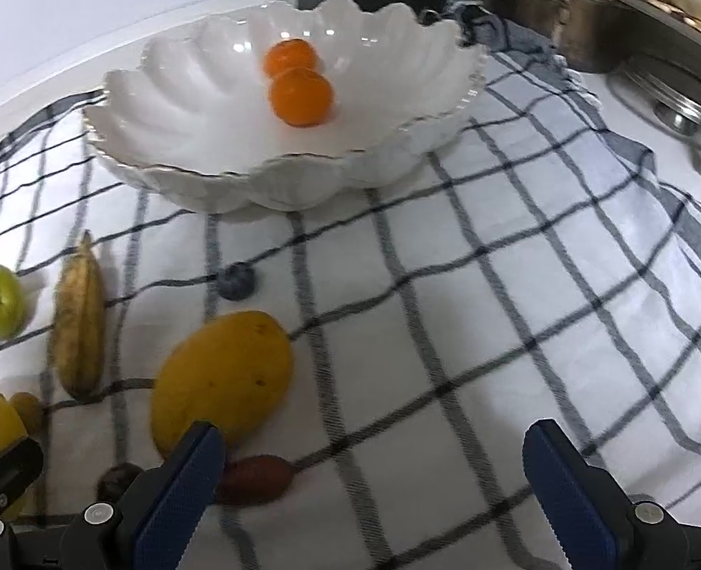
Find the distance between the spot at pixel [478, 352] and the camera. I need it in cm. Format: JSON
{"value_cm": 19.7}
Determine the distance from the spot at pixel [511, 19] to the spot at pixel [322, 5]. I need it in cm. Format: JSON
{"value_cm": 22.0}
Give me the difference in range between the spot at pixel [511, 19] and the spot at pixel [322, 5], the first being farther. I need it in cm. Format: JSON
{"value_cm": 5.3}
Say the depth of the spot at pixel [135, 216]. I need it in cm. Format: JSON
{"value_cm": 26.6}
Measure the spot at pixel [478, 352] to the spot at pixel [135, 216], straight line. I need it in cm. Format: JSON
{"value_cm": 23.6}
